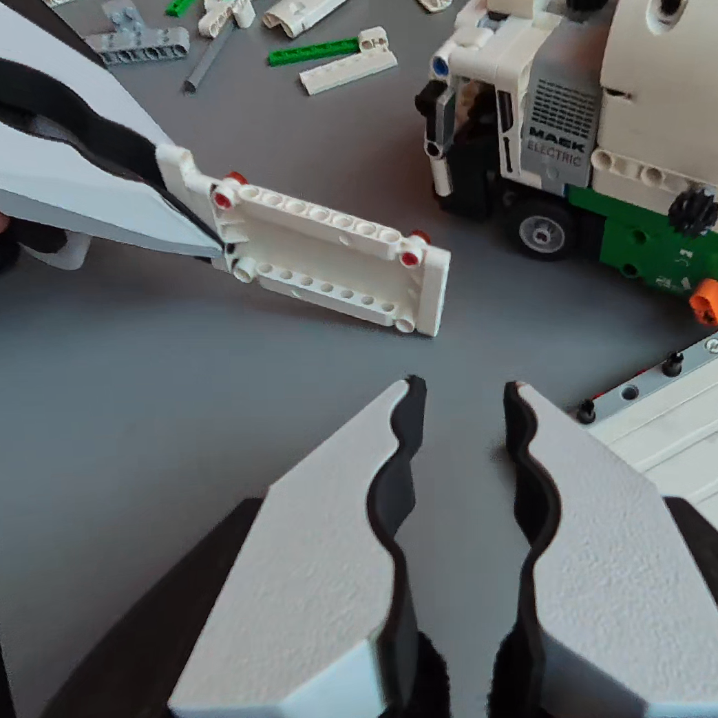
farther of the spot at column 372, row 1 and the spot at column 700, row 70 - The spot at column 372, row 1
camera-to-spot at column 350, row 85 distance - 0.316 meters
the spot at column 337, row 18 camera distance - 0.351 meters
